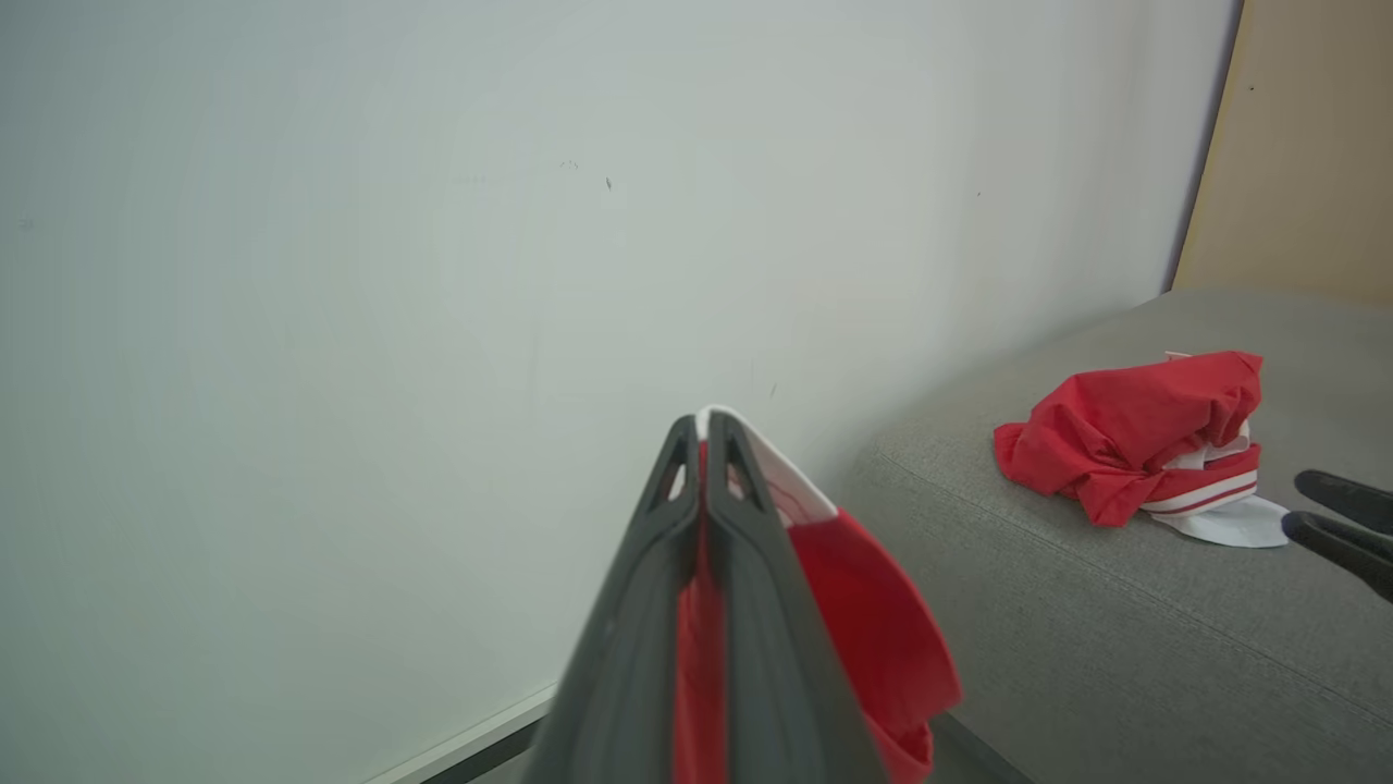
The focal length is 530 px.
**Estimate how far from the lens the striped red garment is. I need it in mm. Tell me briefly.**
In camera coordinates, the striped red garment has a depth of 391 mm.

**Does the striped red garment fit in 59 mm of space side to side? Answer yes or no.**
no

